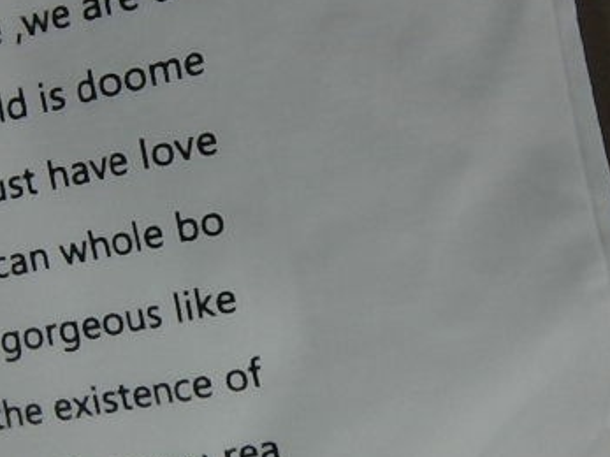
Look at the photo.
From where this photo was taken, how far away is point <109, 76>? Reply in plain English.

Looks like 24.0 cm.

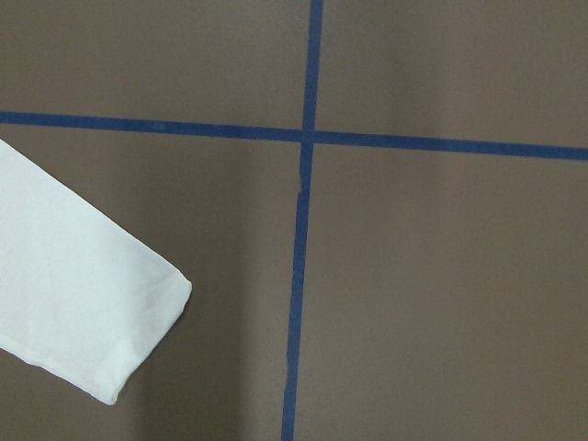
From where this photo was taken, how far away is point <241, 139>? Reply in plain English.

Looks like 34.3 cm.

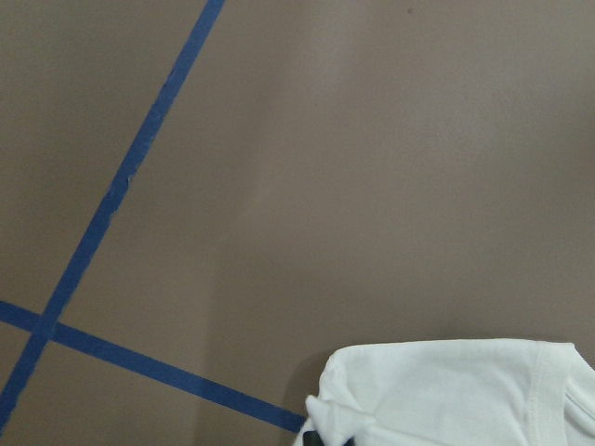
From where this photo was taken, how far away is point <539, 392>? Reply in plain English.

Looks like 28.5 cm.

